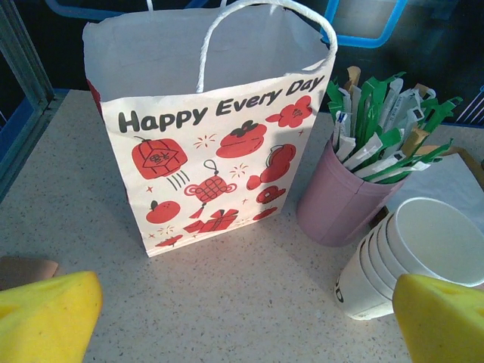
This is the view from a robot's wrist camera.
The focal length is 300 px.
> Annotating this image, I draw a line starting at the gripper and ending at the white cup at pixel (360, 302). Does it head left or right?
right
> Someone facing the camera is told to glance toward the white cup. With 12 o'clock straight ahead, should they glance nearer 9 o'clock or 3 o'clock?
9 o'clock
